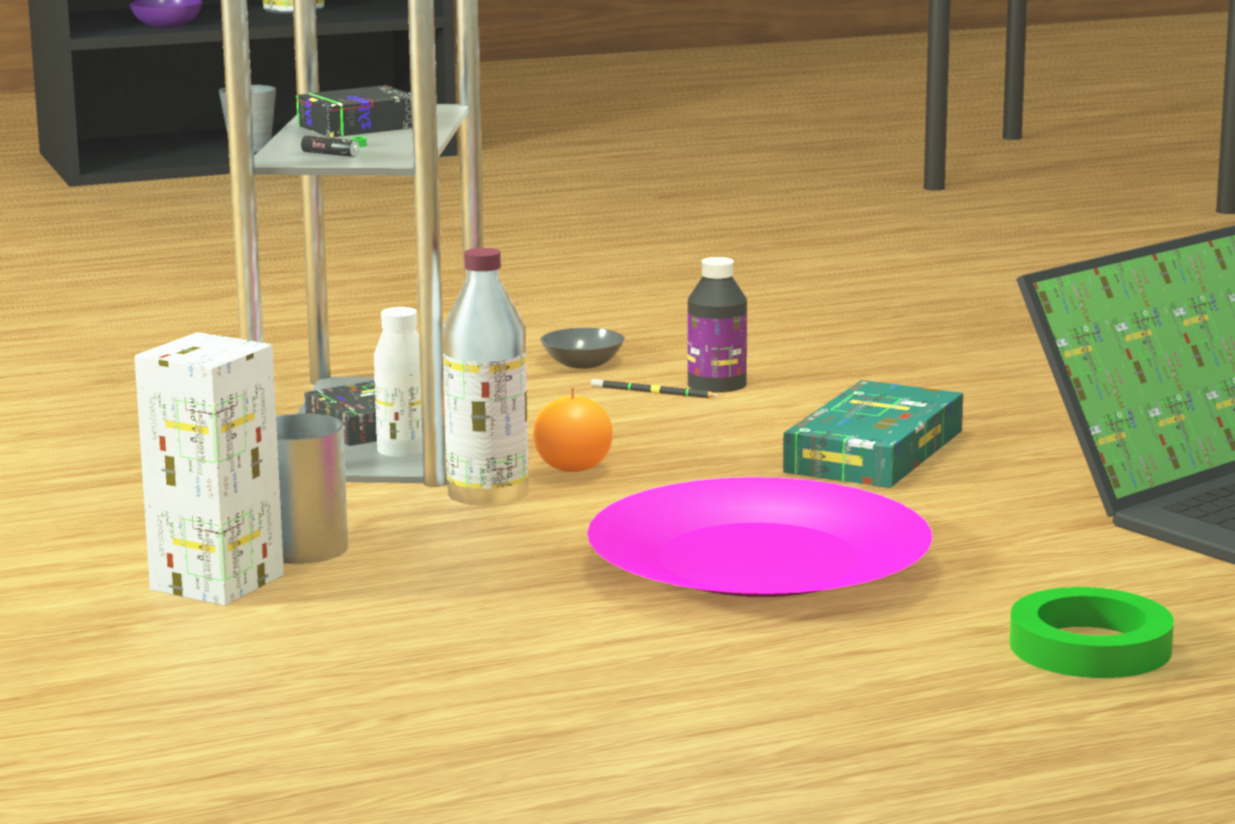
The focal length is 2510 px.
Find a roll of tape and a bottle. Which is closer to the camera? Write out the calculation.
Roll of tape: at (1091, 650), depth ≈ 172.1 cm
Bottle: at (398, 385), depth ≈ 217.3 cm
Compare the depths: 172.1 < 217.3
Closer: roll of tape
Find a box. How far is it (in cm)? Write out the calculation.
Location: (209, 467)
Edges: (202, 334), (216, 603)
Apparent size = sqrt((216 - 202)^2 + (603 - 334)^2) = 269 px
True size ≈ 20.2 cm
Depth = focal length * true size / apparent size = 2510 * 20.2 / 269 = 188.5 cm
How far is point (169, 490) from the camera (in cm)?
186.6
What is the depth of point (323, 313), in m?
2.410
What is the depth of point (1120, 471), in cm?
203.8
